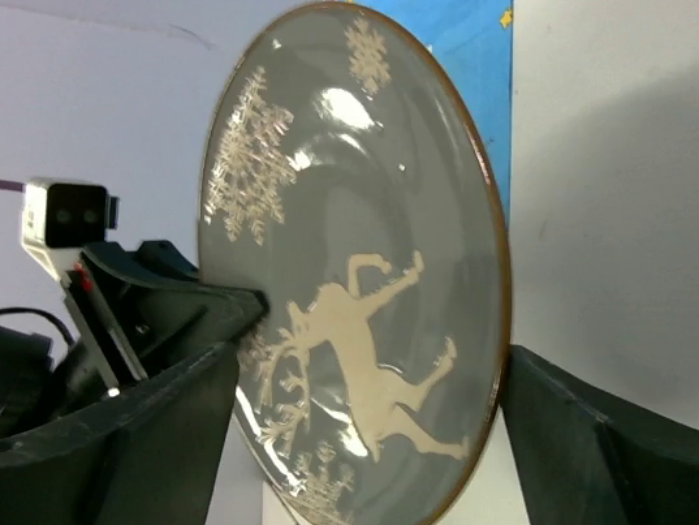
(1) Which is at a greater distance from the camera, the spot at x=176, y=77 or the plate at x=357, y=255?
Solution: spot at x=176, y=77
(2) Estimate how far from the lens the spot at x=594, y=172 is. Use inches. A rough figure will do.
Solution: 10
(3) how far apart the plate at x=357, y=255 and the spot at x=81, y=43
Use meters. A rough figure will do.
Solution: 0.80
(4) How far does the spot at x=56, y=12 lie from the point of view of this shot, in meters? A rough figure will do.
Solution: 0.78
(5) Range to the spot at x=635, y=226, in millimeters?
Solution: 240
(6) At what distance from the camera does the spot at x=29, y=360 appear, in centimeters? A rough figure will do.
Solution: 32
